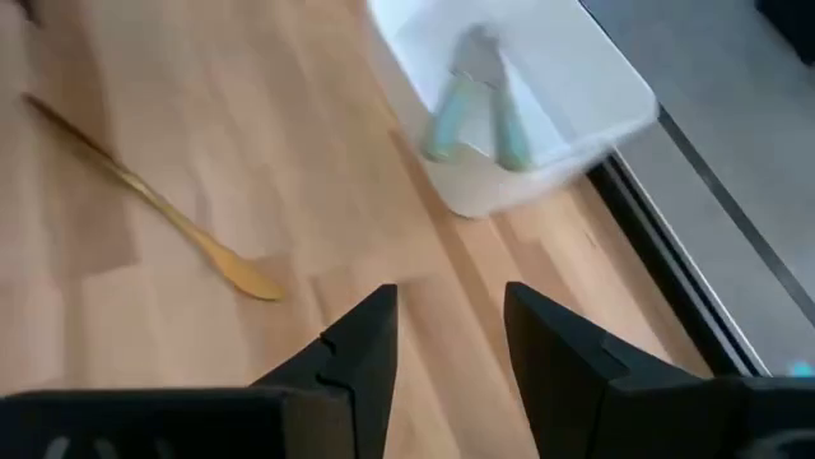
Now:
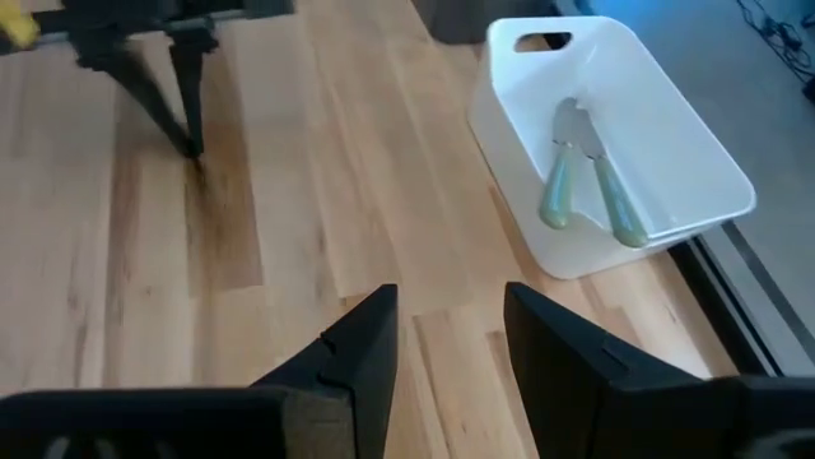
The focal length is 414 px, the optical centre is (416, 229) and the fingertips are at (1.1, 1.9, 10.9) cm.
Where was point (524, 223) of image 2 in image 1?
[426, 166]
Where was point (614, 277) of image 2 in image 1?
[529, 211]
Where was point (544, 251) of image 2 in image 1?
[451, 193]
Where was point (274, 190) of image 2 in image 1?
[144, 153]
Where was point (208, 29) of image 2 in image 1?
out of view
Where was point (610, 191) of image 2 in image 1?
[502, 124]
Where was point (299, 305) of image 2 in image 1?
[183, 278]
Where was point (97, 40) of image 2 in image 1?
out of view
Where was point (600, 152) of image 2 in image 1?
[500, 78]
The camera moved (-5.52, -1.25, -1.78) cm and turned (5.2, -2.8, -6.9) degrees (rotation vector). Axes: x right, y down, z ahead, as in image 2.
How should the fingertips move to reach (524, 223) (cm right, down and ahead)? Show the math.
Match in image 1: (426, 166)
Lens distortion: small
With the camera's turn undone = (426, 166) rotated by (-5.2, 2.8, 6.9) degrees = (451, 207)
Disparity in x = 451 - 524 = -73 px
Pixels from centre = 451 - 416 = 35 px
Depth = (focal length * move right - pixels from centre * move ahead) / disparity = (414 * (-5.52) - 35 * (-1.78)) / (-73) = (-2285.28 - (-62.3)) / (-73) = -2222.98 / (-73) = 30.5 cm
Right of the camera = (x - centre x) * depth / focal length = (524 - 416) * 30.5 / 414 = 8.0 cm
Down from the camera = (y - centre y) * depth / focal length = (223 - 229) * 30.5 / 414 = -0.4 cm
Offset = (right, down, depth) - fingertips = (8.0, -0.4, 30.5) - (1.1, 1.9, 10.9) = (6.9, -2.3, 19.6) cm
Between the fingers? no
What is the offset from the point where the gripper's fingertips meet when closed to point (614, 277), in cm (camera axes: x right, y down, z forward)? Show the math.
Match in image 1: (529, 211)
Lens distortion: small
With the camera's turn undone = (529, 211) rotated by (-5.2, 2.8, 6.9) degrees = (550, 264)
Disparity in x = 550 - 614 = -64 px
Pixels from centre = 550 - 416 = 134 px
Depth = (focal length * move right - pixels from centre * move ahead) / disparity = (414 * (-5.52) - 134 * (-1.78)) / (-64) = (-2285.28 - (-238.52)) / (-64) = -2046.76 / (-64) = 32.0 cm
Right of the camera = (x - centre x) * depth / focal length = (614 - 416) * 32.0 / 414 = 15.3 cm
Down from the camera = (y - centre y) * depth / focal length = (277 - 229) * 32.0 / 414 = 3.7 cm
Offset = (right, down, depth) - fingertips = (15.3, 3.7, 32.0) - (1.1, 1.9, 10.9) = (14.2, 1.8, 21.1) cm
Between the fingers? no
